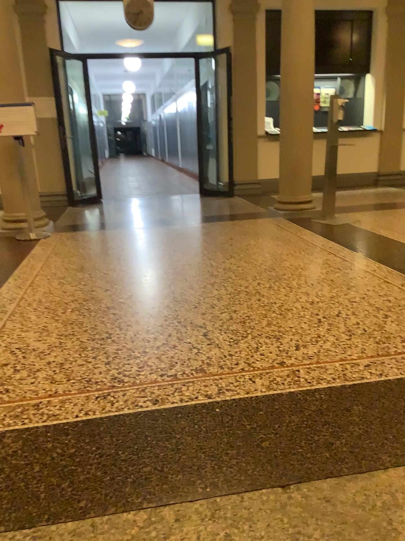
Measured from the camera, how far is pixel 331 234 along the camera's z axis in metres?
4.50

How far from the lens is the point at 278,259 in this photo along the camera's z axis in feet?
11.8

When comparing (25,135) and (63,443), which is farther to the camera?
(25,135)

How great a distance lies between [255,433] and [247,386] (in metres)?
0.30

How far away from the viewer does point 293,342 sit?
2137 millimetres

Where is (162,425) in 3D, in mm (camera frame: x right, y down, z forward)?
(-135, 552, 1545)

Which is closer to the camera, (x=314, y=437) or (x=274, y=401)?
(x=314, y=437)

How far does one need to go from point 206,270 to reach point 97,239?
1.69 metres

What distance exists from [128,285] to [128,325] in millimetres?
724

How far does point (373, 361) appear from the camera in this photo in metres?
1.93

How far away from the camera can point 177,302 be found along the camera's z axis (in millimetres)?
2750

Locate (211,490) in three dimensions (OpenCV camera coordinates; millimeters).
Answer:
(26, 631, 1254)

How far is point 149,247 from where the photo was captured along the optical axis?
416cm

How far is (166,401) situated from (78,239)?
128 inches

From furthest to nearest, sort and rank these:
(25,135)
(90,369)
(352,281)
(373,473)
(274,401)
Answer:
(25,135) → (352,281) → (90,369) → (274,401) → (373,473)

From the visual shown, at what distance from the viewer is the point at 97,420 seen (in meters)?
1.59

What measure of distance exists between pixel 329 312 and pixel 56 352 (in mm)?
1445

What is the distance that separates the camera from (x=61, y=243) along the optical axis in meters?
4.50

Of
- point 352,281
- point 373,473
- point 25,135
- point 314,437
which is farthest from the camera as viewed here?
point 25,135

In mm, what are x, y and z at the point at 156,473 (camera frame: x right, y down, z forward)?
(-135, 617, 1325)

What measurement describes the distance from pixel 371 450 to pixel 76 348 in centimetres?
139

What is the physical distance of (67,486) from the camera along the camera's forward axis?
1.30 metres

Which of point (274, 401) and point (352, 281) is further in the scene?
point (352, 281)
